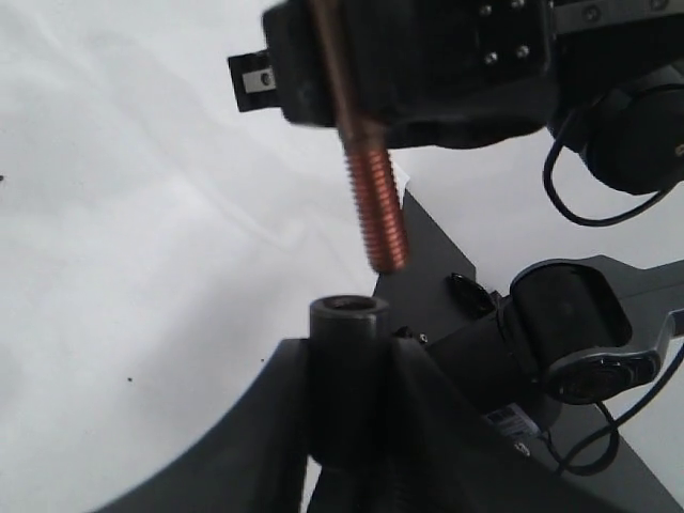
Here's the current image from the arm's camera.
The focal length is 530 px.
The distance from the camera to the black sleeve at pixel <350, 354> is 10.4 centimeters.
From the look of it, the spot at pixel <187, 224> is 34.3 centimeters from the camera.
The estimated distance from the spot at pixel <487, 94> to the black sleeve at pixel <350, 354> is 6.9 centimeters.
The spot at pixel <253, 45> is at a depth of 57.9 centimeters.
From the lens, the spot at pixel <604, 283> is about 37.0 centimeters away.
